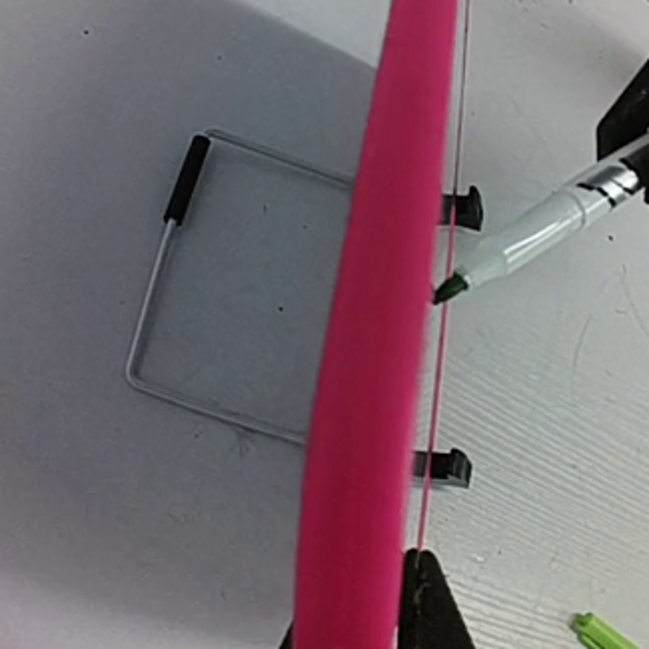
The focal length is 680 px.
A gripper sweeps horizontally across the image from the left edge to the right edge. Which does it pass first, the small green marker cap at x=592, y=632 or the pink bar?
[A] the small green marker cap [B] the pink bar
[B]
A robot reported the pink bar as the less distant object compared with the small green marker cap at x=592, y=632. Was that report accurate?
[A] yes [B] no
[A]
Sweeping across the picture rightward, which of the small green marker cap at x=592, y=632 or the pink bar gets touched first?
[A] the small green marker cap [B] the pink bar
[B]
